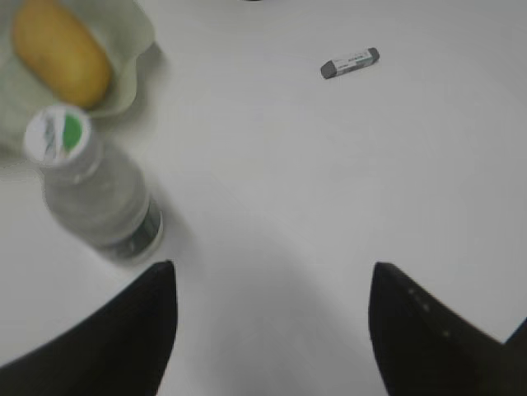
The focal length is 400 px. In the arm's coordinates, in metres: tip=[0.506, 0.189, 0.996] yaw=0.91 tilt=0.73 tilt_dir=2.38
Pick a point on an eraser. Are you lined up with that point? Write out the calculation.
Eraser: pixel (342, 65)
Going straight down, the gripper lands at: (242, 322)
Gap right in the image ≈ 0.098 m
Gap up in the image ≈ 0.254 m
Image right, in the arm's axes = (cos(yaw), sin(yaw)) = (cos(0.91), sin(0.91)) = (0.614, 0.790)
Image up, in the arm's axes = (-sin(yaw), cos(yaw)) = (-0.790, 0.614)
Move = gap right · image right + gap up · image up = 0.098 · (0.614, 0.790) + 0.254 · (-0.790, 0.614) = (-0.140, 0.233) m
Goal = tip + move = (0.506, 0.189) + (-0.140, 0.233) = (0.366, 0.422) m
Distance to move = √((-0.140)² + 0.233²) = 0.272 m
Lined up (within 0.02 m)? 0.272 ≥ 0.02, so no
